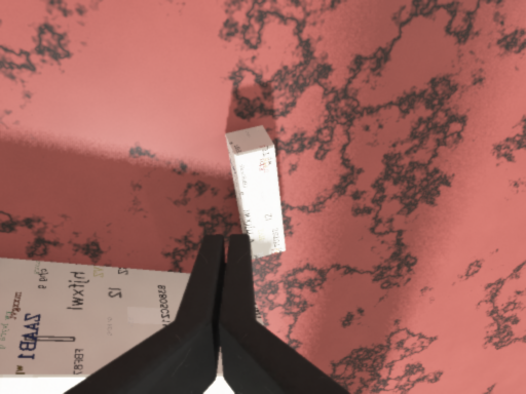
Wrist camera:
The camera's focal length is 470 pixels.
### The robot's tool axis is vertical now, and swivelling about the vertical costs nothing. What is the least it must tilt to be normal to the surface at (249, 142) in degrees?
90

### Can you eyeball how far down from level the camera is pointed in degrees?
52

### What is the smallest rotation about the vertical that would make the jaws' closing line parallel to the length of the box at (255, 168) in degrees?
85

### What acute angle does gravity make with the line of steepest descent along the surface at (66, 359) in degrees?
0

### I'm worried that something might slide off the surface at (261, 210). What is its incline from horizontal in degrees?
0

